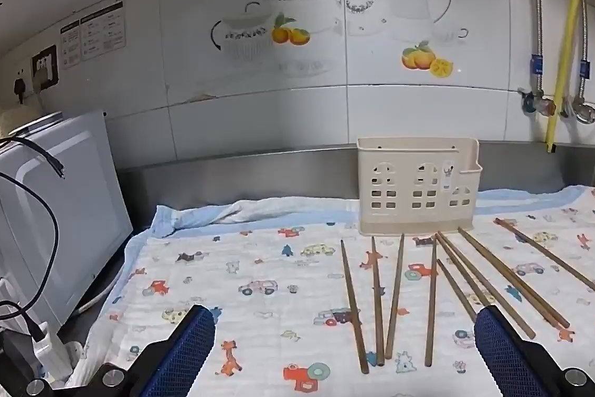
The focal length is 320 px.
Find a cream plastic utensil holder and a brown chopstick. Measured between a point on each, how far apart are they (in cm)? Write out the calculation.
Cream plastic utensil holder: pixel (415, 184), depth ≈ 47.0 cm
Brown chopstick: pixel (499, 222), depth ≈ 53.0 cm
Difference in the image plane ≈ 18.1 cm
Depth difference = 53.0 - 47.0 = 6.0 cm
Total distance = √(difference in the image plane² + depth difference²) = √(18.1² + 6.0²) = 19.1 cm
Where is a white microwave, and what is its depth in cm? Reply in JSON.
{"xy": [85, 201], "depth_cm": 38.0}
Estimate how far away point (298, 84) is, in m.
0.525
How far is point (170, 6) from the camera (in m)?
0.421
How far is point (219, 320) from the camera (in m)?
0.351
